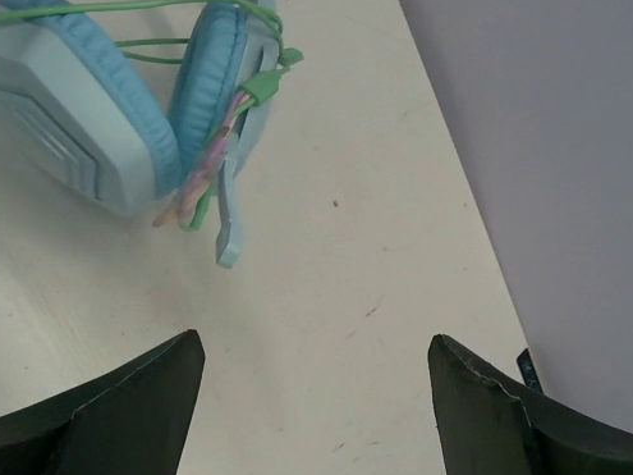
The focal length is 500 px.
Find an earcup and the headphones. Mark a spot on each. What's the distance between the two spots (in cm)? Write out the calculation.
Earcup: pixel (209, 73), depth ≈ 27.3 cm
Headphones: pixel (49, 73), depth ≈ 21.6 cm
Gap in the image plane ≈ 6.1 cm
Depth gap = 27.3 - 21.6 = 5.7 cm
Straight-line distance = √(gap in the image plane² + depth gap²) = √(6.1² + 5.7²) = 8.3 cm
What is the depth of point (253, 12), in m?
0.28
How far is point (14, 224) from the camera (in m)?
0.32
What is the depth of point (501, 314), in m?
0.63
